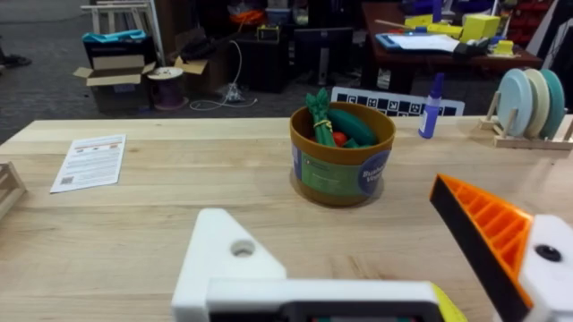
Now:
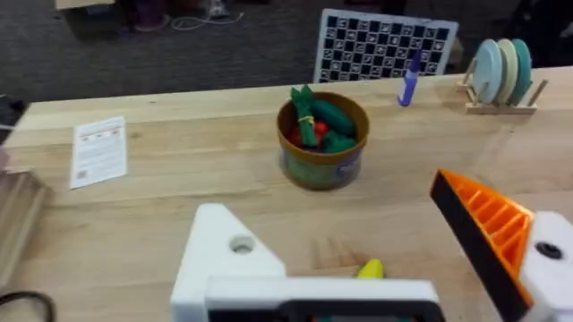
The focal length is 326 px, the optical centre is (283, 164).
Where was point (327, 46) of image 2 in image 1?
hidden
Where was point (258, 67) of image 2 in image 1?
hidden
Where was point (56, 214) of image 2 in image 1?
[27, 216]
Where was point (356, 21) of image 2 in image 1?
[365, 99]
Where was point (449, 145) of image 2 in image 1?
[483, 172]
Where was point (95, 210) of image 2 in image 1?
[70, 215]
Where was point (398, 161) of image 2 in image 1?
[427, 184]
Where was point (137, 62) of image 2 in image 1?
hidden
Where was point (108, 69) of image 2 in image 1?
hidden
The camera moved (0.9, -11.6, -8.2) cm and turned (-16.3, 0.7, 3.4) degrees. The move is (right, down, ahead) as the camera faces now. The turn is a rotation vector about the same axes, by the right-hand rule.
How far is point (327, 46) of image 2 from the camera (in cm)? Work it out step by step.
Same point in image 1: hidden, so can't triangulate
Depth ≈ 171.6 cm
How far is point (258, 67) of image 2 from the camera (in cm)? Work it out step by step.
Same point in image 1: hidden, so can't triangulate
Depth ≈ 246.4 cm
